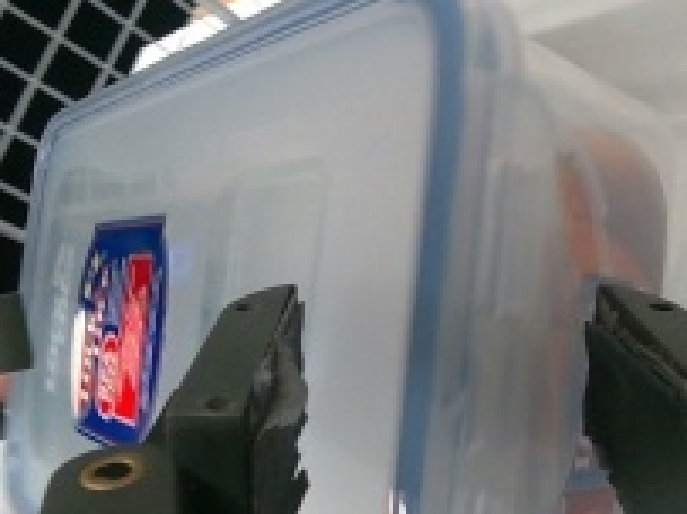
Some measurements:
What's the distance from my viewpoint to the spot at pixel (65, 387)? approx. 198 millimetres
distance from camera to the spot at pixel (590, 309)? approx. 102 millimetres
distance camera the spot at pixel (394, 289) approx. 91 millimetres
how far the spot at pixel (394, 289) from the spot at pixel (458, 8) approx. 35 millimetres
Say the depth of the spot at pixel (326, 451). approx. 95 millimetres
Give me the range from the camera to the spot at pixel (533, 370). approx. 92 millimetres
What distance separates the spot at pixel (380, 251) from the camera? approx. 94 millimetres
